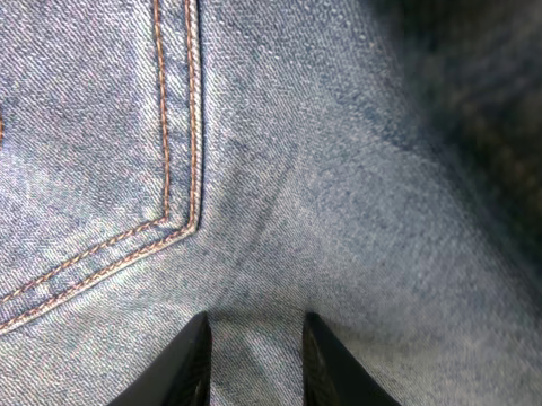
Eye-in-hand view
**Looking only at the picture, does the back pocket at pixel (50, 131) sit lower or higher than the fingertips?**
Higher.

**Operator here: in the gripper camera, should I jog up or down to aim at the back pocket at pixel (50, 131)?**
Up.

